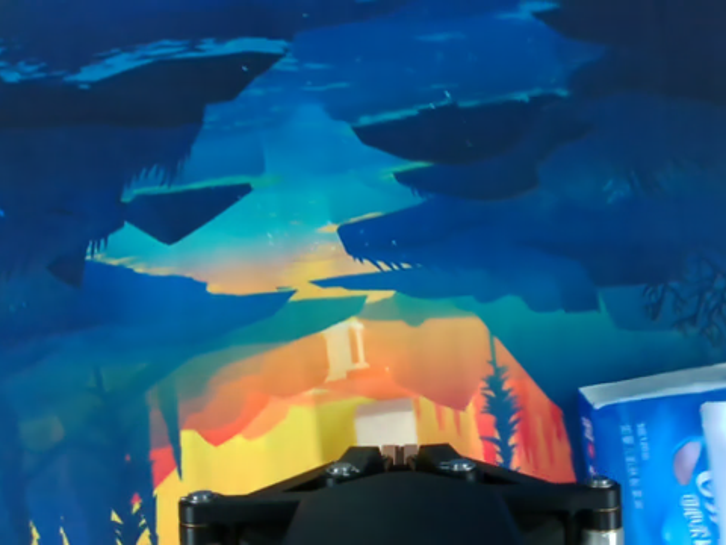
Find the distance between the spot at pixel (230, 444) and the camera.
I'd estimate 36.5cm.

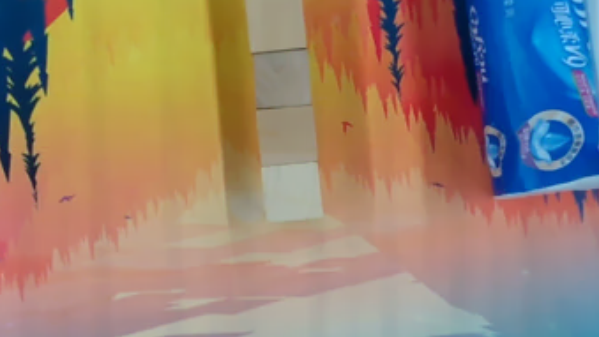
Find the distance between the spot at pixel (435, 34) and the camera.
I'd estimate 44.0cm.

